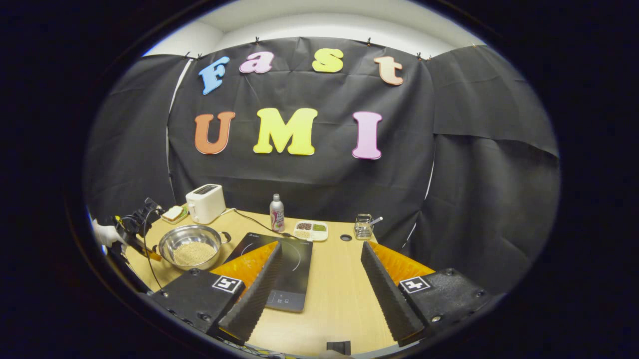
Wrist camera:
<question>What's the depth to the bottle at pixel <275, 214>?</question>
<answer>Its depth is about 0.68 m.</answer>
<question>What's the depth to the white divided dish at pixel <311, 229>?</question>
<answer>Its depth is about 0.73 m.</answer>
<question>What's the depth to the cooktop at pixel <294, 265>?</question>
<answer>Its depth is about 0.45 m.</answer>
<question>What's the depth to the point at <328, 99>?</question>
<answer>Its depth is about 0.81 m.</answer>
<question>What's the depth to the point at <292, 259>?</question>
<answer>Its depth is about 0.48 m.</answer>
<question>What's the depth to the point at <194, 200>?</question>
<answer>Its depth is about 0.58 m.</answer>
